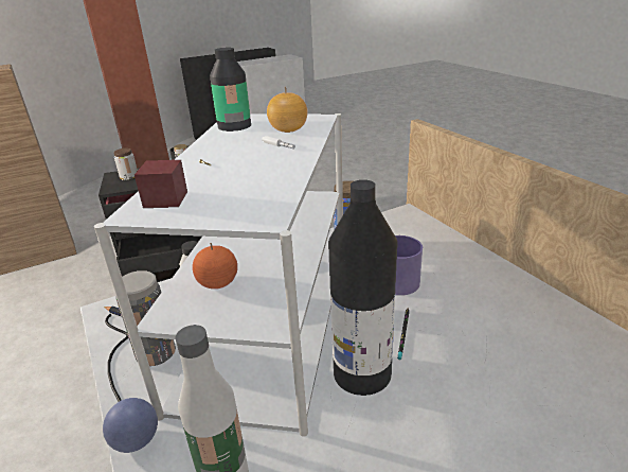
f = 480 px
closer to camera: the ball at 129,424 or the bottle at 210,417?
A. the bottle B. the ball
A
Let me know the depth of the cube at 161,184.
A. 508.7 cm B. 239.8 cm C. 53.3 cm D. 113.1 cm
C
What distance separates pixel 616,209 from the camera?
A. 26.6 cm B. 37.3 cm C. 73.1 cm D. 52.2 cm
C
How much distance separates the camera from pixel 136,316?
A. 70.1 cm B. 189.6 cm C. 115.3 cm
A
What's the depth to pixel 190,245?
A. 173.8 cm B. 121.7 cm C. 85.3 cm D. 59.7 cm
C
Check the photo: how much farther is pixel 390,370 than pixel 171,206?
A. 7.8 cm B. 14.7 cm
B
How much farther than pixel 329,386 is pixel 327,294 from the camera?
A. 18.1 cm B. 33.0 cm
A
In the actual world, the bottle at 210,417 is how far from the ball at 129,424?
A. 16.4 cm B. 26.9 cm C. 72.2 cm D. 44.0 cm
A
